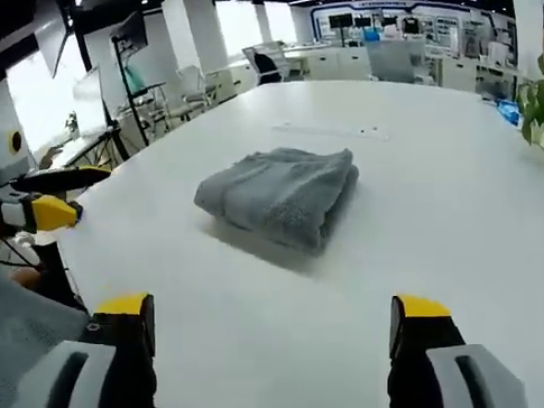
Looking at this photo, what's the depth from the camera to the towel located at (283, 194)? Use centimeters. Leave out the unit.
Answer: 27.9
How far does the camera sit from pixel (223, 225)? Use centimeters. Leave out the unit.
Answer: 34.0
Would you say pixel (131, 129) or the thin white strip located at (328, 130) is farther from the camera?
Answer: pixel (131, 129)
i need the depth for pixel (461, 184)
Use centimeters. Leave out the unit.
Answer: 29.2
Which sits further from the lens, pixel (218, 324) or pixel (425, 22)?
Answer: pixel (425, 22)
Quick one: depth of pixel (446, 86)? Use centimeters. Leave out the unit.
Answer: 173.9
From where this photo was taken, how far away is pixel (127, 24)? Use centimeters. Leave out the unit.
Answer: 123.7
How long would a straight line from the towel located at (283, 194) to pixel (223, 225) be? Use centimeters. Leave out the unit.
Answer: 11.2
